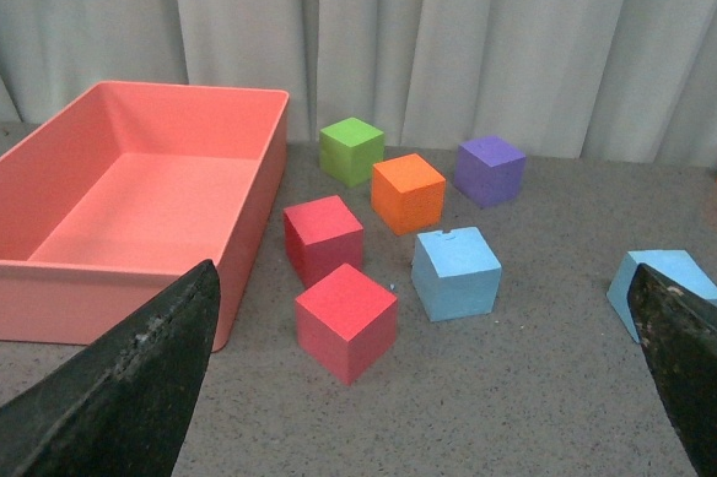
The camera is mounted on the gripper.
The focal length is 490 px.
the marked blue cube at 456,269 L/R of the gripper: right
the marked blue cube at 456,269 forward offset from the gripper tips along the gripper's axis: 25.3 cm
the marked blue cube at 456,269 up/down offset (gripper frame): 20.4 cm down
